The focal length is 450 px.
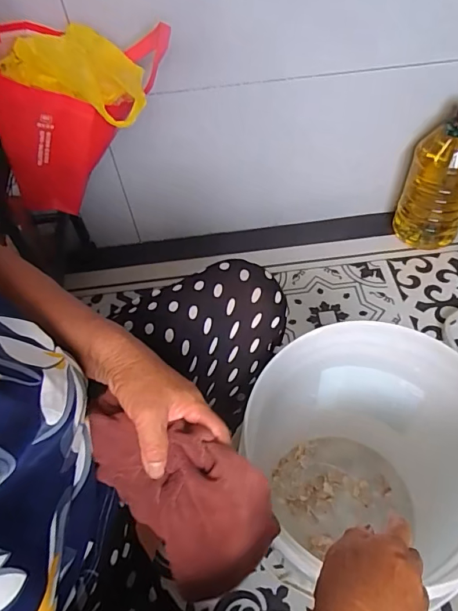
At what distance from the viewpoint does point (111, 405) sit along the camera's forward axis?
0.434 m

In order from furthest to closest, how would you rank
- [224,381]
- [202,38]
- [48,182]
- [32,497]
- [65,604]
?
[202,38] > [48,182] > [224,381] > [65,604] > [32,497]

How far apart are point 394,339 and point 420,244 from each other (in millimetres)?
635

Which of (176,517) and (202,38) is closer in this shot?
(176,517)

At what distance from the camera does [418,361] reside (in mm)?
586

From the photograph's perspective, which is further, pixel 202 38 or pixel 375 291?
pixel 375 291

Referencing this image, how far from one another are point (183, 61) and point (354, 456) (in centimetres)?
84.9

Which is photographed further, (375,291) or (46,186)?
(375,291)

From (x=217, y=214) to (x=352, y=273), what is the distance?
14.96 inches

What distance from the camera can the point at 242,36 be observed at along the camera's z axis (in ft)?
2.942

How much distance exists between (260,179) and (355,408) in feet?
2.075

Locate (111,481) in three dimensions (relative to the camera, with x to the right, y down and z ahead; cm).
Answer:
(-10.5, 15.8, 40.5)

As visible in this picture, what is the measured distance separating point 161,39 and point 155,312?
0.441 metres

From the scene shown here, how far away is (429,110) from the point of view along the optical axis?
98.6 cm

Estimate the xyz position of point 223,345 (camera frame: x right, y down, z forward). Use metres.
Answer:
(-0.007, 0.048, 0.545)

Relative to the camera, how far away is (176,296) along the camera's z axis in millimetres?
555

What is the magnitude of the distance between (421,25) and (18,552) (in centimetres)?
100.5

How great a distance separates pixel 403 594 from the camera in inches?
12.04

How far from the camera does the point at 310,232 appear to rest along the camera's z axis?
46.86 inches

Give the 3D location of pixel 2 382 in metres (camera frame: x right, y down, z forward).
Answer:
(-0.144, 0.049, 0.289)

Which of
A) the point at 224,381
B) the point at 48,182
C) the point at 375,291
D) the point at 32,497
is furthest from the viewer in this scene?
the point at 375,291

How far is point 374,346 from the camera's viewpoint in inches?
23.60

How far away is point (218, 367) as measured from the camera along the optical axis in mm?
550
